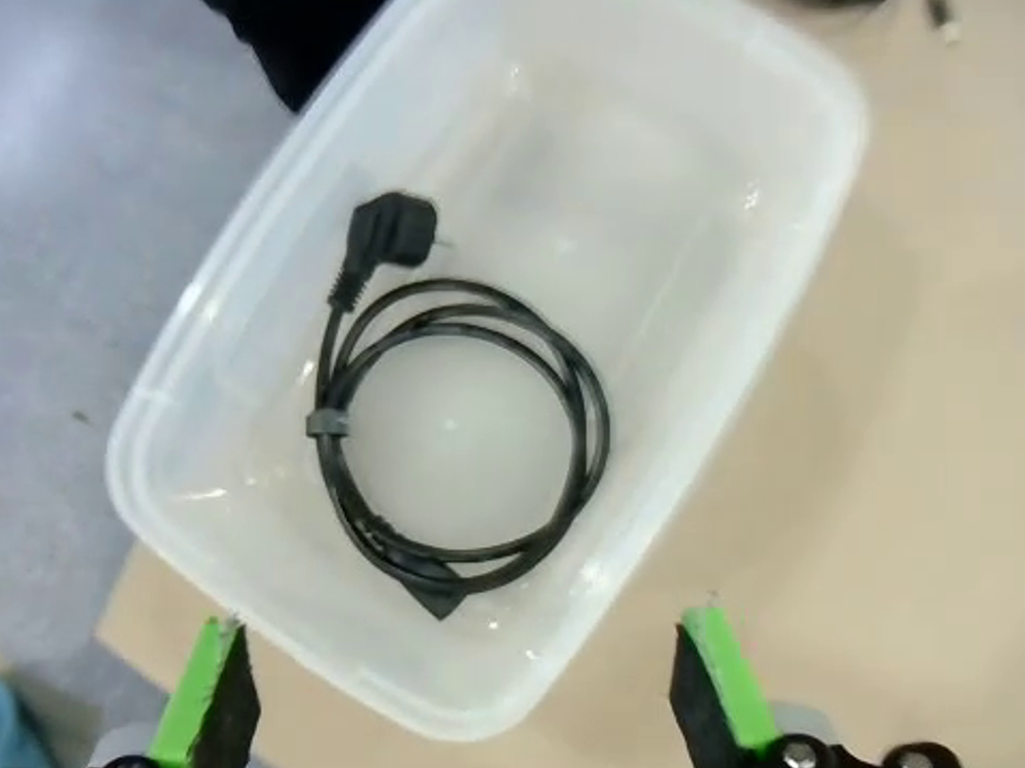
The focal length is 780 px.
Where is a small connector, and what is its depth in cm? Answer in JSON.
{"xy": [392, 232], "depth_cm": 36.1}
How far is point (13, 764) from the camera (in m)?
1.242
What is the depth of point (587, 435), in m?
0.378
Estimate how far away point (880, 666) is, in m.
0.370
